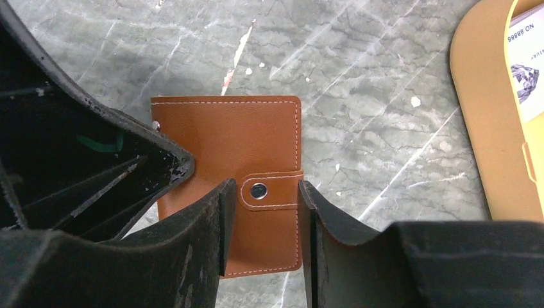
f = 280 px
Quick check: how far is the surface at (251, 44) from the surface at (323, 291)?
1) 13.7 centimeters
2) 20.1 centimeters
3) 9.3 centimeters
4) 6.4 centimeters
1) 13.7 centimeters
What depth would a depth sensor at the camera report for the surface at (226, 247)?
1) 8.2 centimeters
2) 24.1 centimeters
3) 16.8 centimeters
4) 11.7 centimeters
4) 11.7 centimeters
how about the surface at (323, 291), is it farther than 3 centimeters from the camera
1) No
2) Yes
2) Yes
